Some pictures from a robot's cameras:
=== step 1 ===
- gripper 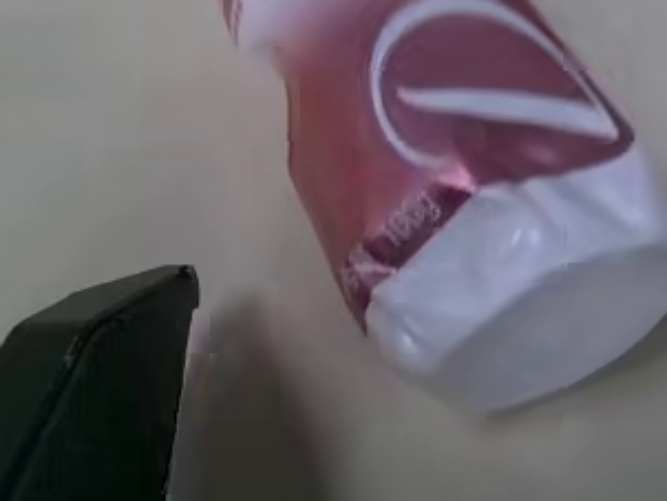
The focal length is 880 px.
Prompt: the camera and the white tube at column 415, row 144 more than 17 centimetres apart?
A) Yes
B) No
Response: B)

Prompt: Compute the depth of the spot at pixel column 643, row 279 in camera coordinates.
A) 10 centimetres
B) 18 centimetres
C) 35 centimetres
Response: A)

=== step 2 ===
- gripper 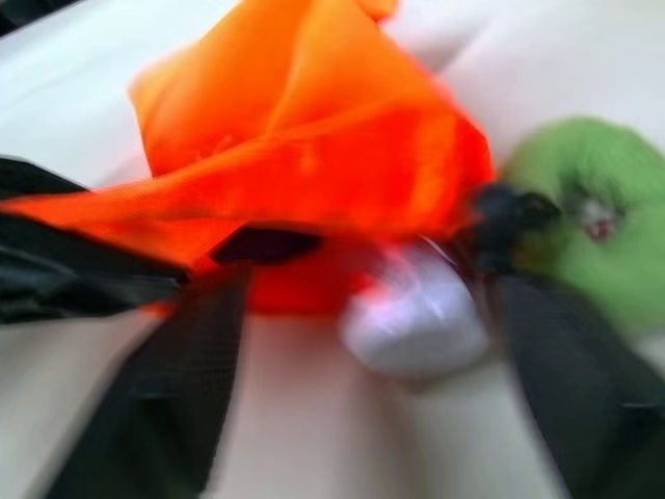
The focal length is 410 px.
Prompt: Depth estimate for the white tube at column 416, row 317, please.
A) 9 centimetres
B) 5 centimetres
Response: A)

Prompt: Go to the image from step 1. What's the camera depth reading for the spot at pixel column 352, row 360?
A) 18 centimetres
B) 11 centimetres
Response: B)

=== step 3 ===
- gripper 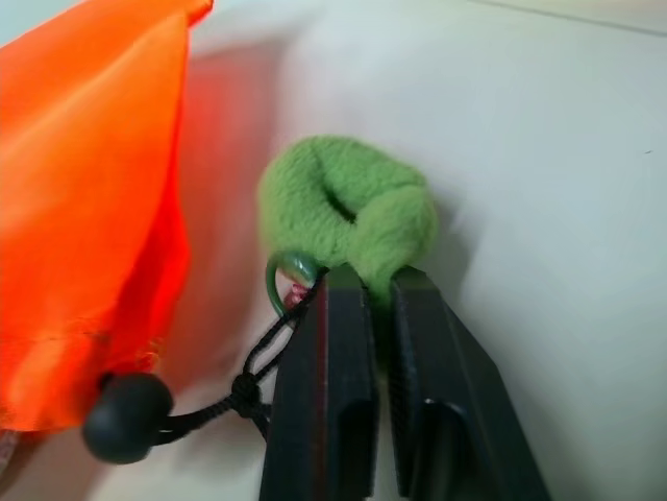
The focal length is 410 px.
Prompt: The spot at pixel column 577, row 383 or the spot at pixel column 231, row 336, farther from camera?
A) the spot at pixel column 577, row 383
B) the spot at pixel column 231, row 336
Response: B)

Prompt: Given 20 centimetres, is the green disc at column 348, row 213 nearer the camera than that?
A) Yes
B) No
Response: A)

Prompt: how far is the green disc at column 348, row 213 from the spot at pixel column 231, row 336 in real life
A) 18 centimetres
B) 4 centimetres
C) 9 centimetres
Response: B)

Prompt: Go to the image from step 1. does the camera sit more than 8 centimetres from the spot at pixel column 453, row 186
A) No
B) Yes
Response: B)

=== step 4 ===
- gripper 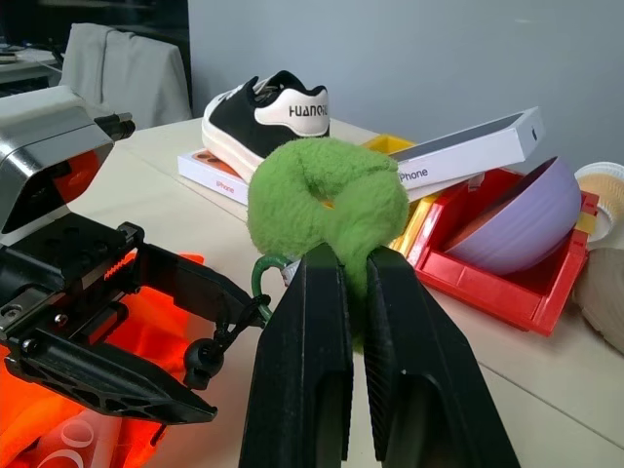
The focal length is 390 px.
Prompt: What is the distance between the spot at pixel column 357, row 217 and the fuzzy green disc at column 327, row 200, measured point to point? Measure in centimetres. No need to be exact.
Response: 2 centimetres

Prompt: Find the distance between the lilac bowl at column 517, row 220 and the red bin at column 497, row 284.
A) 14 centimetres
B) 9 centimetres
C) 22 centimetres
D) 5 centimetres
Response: D)

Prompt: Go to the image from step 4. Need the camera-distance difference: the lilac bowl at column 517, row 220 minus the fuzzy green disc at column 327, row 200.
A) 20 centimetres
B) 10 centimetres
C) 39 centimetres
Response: A)

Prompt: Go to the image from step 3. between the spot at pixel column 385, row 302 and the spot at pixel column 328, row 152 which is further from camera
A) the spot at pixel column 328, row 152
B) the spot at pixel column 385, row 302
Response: A)

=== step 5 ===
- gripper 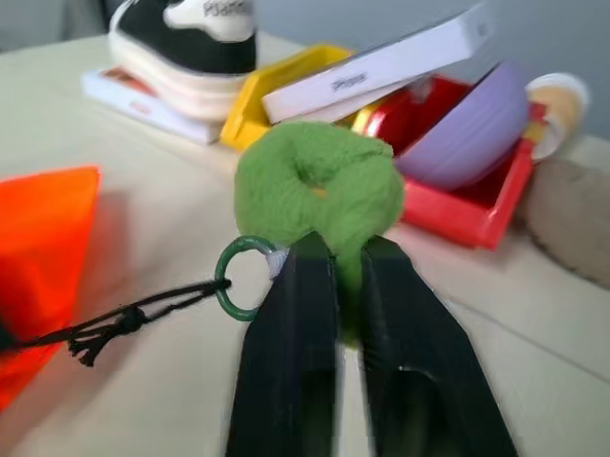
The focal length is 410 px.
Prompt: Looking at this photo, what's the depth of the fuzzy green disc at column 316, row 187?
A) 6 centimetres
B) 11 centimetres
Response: B)

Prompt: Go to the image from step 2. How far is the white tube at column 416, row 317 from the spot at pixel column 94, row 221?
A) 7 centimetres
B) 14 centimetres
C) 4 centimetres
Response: A)

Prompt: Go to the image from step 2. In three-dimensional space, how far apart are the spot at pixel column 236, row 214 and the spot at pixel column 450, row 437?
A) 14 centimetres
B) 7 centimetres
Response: B)

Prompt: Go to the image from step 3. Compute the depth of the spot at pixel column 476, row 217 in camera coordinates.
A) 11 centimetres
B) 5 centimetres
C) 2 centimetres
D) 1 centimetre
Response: A)

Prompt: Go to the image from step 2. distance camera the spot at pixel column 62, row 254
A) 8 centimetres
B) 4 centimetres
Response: A)

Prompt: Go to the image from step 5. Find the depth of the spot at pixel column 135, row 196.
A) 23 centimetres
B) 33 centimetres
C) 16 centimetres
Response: B)

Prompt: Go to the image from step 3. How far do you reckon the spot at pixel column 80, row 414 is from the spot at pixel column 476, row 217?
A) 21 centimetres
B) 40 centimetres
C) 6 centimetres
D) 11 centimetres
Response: D)

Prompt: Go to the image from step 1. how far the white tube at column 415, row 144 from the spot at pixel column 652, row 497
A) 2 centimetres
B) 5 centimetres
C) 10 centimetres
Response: B)

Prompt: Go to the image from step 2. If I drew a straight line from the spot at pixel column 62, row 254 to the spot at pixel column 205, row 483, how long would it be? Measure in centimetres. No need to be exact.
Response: 5 centimetres

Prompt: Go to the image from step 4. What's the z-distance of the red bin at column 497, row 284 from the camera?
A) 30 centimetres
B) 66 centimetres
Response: A)

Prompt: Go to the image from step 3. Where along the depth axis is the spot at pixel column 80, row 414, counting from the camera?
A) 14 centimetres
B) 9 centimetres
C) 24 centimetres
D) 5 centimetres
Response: B)

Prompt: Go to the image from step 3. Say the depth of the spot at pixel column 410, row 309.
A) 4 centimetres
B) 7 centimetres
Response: B)

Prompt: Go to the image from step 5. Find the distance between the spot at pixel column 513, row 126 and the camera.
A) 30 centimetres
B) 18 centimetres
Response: A)

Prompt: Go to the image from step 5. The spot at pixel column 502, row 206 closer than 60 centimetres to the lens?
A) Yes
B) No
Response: A)

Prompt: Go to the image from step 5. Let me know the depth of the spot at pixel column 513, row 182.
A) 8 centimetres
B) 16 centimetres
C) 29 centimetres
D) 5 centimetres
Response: C)

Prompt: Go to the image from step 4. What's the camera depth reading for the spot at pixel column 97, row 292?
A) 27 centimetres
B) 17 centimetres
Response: B)

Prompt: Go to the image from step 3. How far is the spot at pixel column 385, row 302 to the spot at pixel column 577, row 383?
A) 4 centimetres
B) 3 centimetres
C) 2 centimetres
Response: A)

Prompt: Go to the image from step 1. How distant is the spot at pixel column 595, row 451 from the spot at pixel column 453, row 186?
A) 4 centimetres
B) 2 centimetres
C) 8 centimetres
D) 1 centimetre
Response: A)

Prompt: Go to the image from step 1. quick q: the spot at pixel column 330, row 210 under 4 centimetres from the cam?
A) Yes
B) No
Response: B)

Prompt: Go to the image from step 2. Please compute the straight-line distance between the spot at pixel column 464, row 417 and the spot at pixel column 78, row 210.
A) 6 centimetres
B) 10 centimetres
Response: B)

